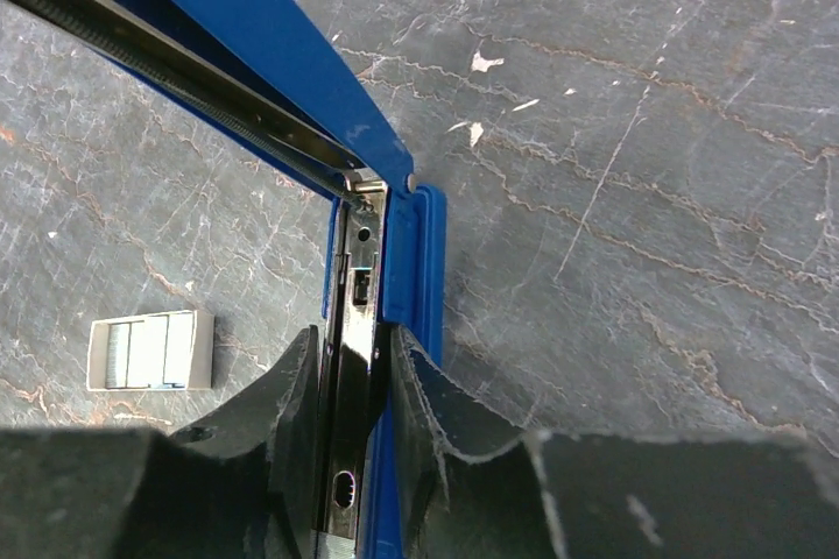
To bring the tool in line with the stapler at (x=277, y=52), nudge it left.
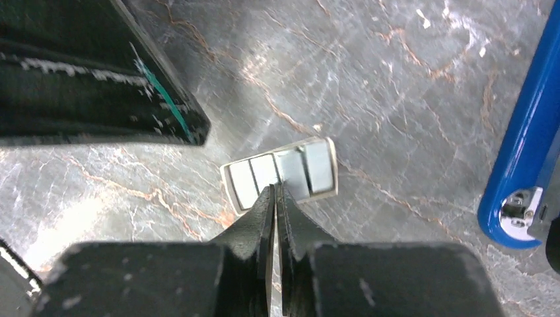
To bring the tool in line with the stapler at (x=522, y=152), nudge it right.
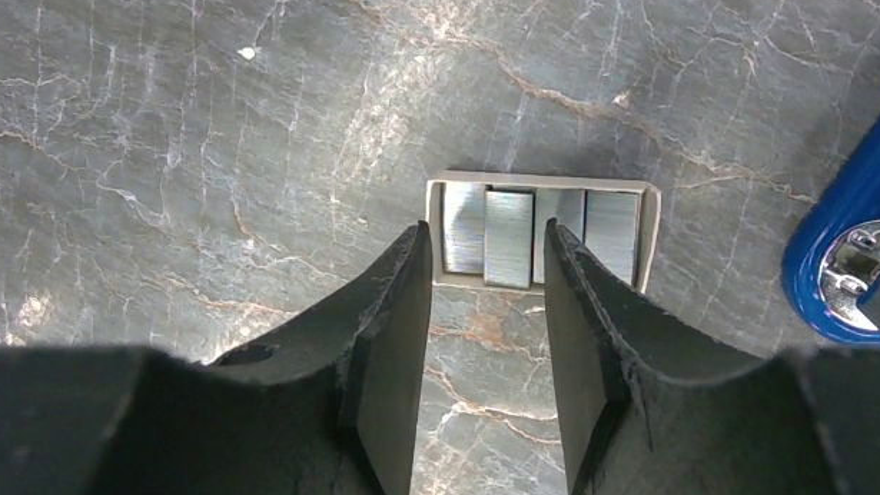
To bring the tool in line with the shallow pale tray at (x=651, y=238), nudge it right.
